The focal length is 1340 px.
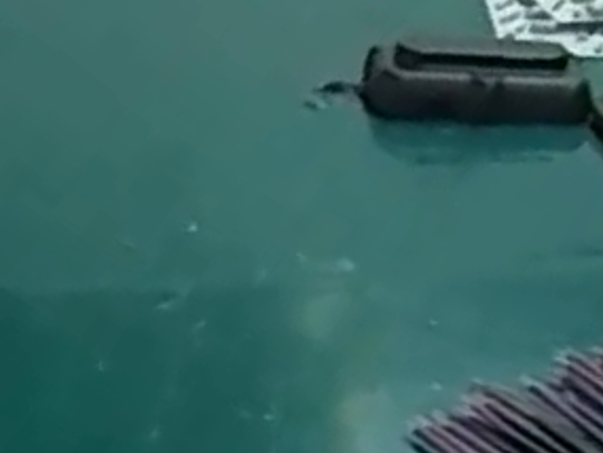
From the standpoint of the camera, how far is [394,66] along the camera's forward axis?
0.642m

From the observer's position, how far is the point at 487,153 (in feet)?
2.115

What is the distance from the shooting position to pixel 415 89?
640 millimetres

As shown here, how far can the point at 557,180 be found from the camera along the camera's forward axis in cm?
65.1

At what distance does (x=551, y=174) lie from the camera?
0.649 m

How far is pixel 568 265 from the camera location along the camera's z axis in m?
0.688

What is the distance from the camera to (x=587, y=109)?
2.030 feet

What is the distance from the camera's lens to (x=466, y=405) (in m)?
0.421

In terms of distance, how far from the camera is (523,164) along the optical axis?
0.650 metres

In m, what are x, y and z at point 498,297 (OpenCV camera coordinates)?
(0.111, 0.040, 0.750)
